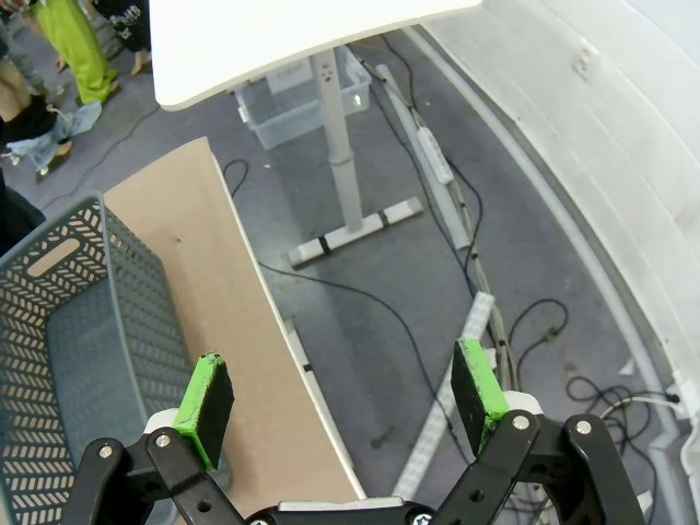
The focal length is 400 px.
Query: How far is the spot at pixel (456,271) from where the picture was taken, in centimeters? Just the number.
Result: 132.0
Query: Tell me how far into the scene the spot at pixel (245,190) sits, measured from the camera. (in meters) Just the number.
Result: 1.528
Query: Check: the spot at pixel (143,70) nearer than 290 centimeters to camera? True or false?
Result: true
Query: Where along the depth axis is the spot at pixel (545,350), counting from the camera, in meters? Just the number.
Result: 1.191
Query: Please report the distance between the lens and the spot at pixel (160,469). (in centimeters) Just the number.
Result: 8.0
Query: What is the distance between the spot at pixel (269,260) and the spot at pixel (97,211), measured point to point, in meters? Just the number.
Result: 1.074
